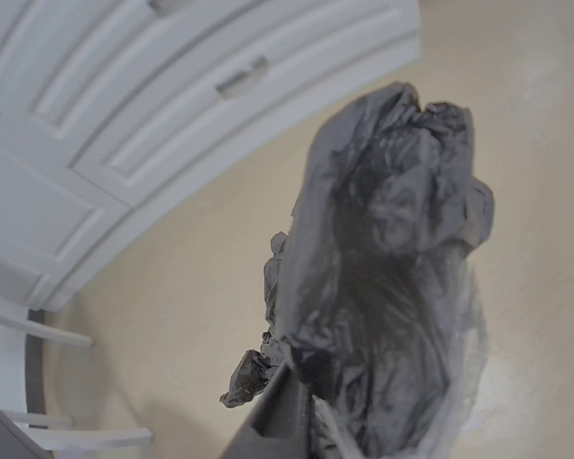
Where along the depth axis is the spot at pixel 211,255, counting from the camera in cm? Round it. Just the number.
48
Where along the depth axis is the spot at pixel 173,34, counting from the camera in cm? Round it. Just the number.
30
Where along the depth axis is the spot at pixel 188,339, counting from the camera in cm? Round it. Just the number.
42
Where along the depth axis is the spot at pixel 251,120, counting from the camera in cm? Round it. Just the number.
49
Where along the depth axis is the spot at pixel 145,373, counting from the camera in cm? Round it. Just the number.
44
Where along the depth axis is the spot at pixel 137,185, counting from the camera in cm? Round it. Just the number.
52
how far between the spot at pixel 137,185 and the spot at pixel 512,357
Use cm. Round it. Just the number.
74
